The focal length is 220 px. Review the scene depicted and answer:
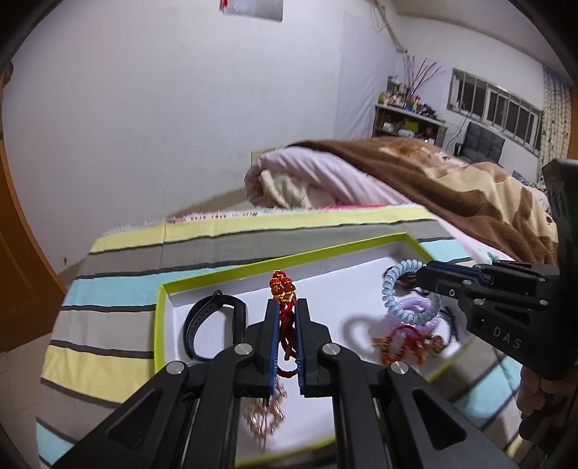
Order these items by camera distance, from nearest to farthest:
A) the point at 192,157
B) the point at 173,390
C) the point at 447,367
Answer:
the point at 173,390 < the point at 447,367 < the point at 192,157

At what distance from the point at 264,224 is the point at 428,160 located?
2.608ft

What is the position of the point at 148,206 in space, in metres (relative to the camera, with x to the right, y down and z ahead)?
(-0.710, -0.217, 0.977)

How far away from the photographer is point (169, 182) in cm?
100.0

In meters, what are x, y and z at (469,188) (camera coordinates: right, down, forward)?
(0.578, -0.189, 0.500)

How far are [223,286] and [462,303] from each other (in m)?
0.192

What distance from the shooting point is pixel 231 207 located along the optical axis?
1.353 metres

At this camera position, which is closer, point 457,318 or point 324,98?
point 457,318

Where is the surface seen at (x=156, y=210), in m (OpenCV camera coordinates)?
(-0.681, -0.199, 1.024)

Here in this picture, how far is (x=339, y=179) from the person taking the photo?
488mm

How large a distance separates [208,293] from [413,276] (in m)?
0.208

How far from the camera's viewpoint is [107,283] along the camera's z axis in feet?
0.655

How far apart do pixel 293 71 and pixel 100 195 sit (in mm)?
1304

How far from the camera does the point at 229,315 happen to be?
188 mm

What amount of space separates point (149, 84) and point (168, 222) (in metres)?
0.893

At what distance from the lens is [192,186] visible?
1.105 metres

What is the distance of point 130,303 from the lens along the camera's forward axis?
0.608 feet

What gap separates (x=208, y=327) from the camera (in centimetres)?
17.7

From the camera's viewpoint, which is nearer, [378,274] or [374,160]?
[378,274]

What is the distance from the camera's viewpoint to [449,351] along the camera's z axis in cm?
15.3

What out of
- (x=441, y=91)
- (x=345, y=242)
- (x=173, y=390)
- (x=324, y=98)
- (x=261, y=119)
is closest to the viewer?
(x=173, y=390)

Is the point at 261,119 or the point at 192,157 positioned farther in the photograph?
the point at 261,119

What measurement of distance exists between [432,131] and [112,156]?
253.5 cm
